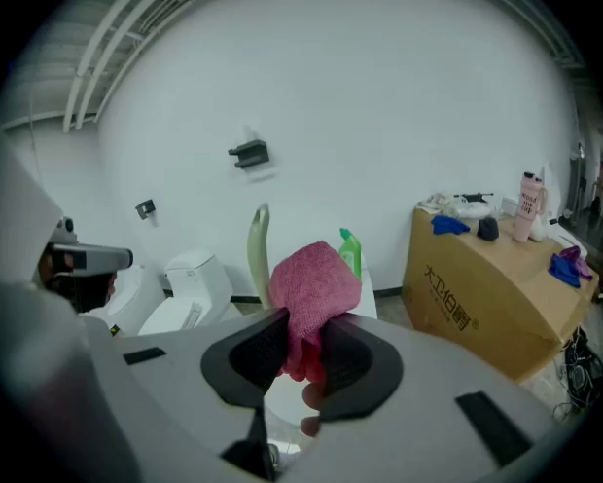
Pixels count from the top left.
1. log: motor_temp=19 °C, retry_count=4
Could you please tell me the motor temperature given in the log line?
The motor temperature is 19 °C.
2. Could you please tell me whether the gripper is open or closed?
Closed on an object
3. distance camera the cloth near (x=313, y=284)
Report lengths in cm. Answer in a sentence.
It's about 9.9 cm away.
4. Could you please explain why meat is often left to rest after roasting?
Resting lets the juices settle back through the meat, so it stays moister when sliced.
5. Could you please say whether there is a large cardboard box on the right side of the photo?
Yes, there is.
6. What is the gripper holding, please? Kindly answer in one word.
Cloth
7. Pixel (x=242, y=299) or pixel (x=261, y=321), farther from camera? Answer in a sentence.
Pixel (x=242, y=299) is further away.
8. Estimate how far from the lens pixel (x=386, y=183) is. Report lengths in cm. Tell me briefly.
Maybe 60.8 cm.
